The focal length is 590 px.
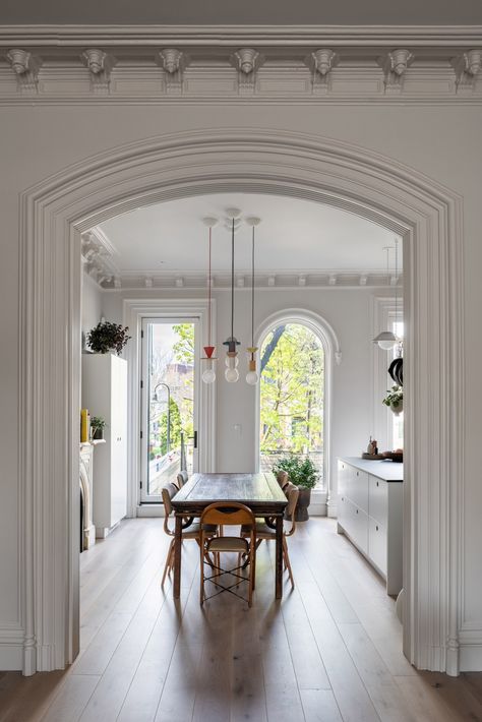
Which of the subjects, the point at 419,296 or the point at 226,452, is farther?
the point at 226,452

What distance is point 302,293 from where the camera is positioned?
7.82 meters

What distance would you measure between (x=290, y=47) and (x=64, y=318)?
1.82 metres

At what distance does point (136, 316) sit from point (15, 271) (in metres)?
4.60

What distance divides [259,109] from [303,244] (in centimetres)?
323

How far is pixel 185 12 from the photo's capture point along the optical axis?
2.81 m

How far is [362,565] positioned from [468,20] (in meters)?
4.31

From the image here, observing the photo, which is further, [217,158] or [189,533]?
[189,533]

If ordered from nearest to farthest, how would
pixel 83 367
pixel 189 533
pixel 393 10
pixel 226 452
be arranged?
pixel 393 10 → pixel 189 533 → pixel 83 367 → pixel 226 452

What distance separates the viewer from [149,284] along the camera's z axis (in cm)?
767

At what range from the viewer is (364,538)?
5.42 m

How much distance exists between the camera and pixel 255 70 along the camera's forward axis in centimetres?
313

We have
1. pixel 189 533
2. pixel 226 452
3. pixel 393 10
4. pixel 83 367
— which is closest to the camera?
pixel 393 10

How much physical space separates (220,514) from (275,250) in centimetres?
344

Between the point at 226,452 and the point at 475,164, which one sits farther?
the point at 226,452

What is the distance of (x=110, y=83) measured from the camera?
3176 millimetres

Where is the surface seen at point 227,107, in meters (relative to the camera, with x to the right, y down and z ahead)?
(-0.08, -1.39, 3.21)

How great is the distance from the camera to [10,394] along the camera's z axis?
10.3ft

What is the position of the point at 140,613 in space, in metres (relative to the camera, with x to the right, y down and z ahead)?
(-0.69, 1.73, 4.02)

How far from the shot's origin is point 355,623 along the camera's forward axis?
3850mm

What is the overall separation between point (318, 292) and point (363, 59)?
4.78m

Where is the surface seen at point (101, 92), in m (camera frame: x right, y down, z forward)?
(-0.76, -1.46, 3.18)

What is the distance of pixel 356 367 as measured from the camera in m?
7.76
